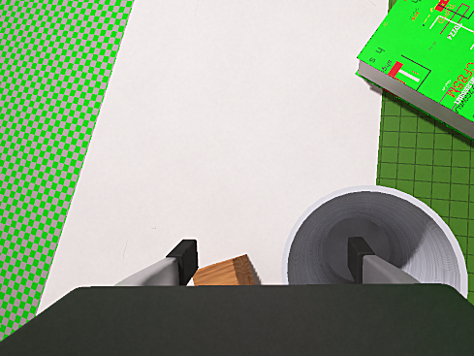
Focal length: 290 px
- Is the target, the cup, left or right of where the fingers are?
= right
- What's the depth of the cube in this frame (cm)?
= 23.3
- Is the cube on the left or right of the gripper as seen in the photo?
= left
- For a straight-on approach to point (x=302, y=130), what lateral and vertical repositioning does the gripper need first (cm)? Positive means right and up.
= (2.3, 7.1)
